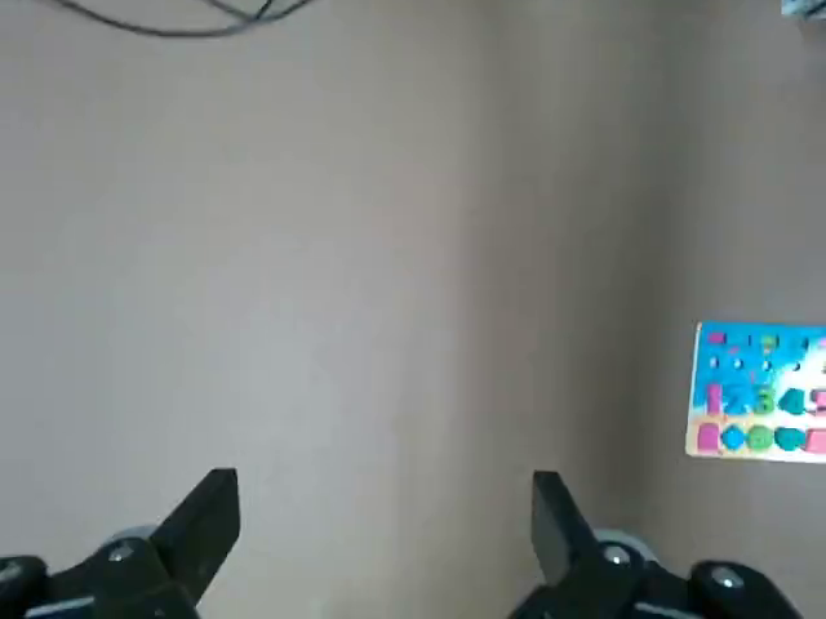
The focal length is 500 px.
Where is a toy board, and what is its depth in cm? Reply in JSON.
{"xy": [758, 377], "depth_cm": 63.4}
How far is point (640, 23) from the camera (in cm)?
60.1
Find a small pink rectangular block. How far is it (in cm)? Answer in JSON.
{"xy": [715, 390], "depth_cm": 63.4}
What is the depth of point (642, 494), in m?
0.650
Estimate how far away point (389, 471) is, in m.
0.647
